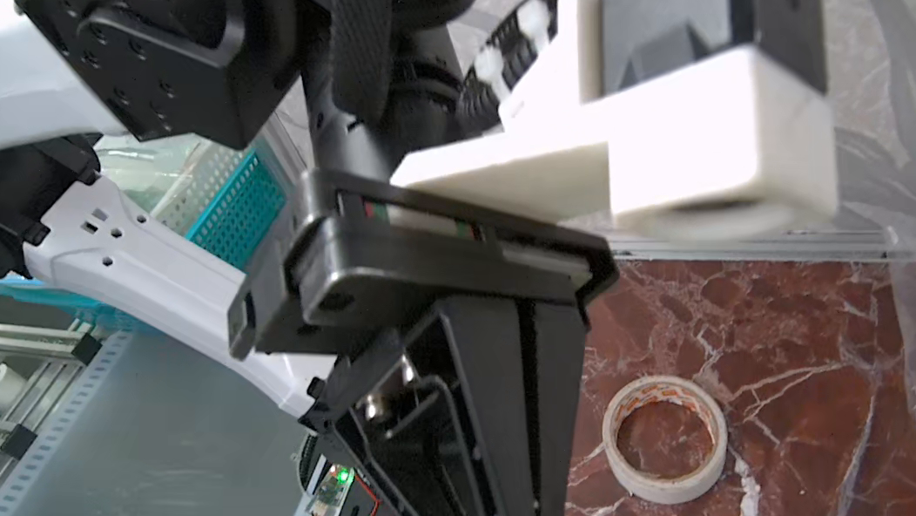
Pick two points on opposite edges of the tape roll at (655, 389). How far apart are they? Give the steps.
Actual size ~ 9.7 cm
Edge pixels: (664, 376), (664, 503)
Size in the image = 503 - 376 = 127 px
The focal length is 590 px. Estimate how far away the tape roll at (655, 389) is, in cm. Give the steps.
Distance from the camera = focal length * actual size / size in the image = 590 * 9.7 / 127 = 45.1 cm
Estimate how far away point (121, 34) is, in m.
0.185
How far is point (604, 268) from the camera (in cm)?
18.5
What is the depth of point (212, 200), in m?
0.683
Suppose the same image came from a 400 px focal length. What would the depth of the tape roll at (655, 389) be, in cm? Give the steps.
Distance from the camera = focal length * actual size / size in the image = 400 * 9.7 / 127 = 30.6 cm
